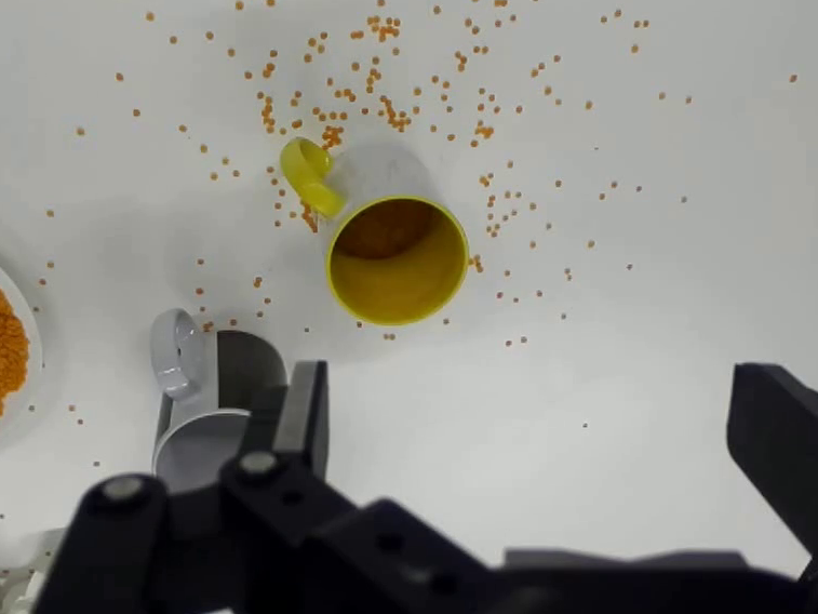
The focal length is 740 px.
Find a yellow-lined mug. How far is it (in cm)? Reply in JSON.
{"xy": [393, 239], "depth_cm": 50.1}
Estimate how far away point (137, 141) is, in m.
0.452
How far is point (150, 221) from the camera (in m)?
0.476
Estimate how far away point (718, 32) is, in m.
0.488
